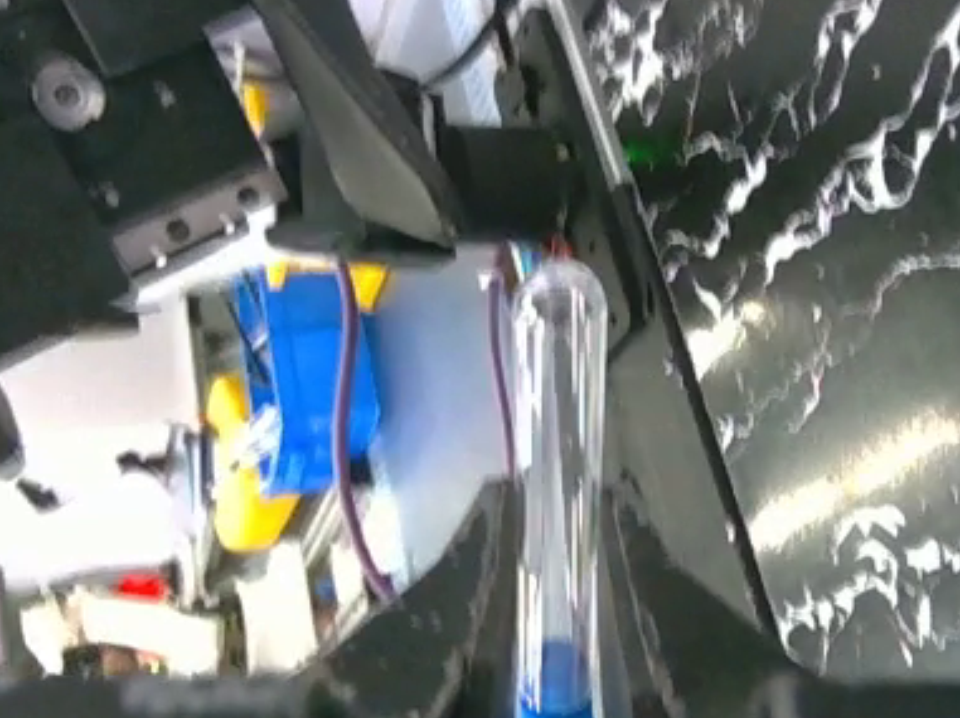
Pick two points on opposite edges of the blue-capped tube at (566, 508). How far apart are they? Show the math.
Real span ≈ 1.0 cm
Edge pixels: (525, 508), (598, 508)
Span in pixels = 598 - 525 = 73 px
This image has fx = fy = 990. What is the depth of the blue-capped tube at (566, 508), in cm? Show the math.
Distance from the camera = focal length * real span / span in pixels = 990 * 1.0 / 73 = 13.6 cm
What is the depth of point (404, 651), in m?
0.082
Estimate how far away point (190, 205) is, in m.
0.254
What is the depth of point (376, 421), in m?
0.861
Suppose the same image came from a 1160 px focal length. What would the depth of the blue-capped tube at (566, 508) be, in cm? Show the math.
Distance from the camera = focal length * real span / span in pixels = 1160 * 1.0 / 73 = 15.9 cm
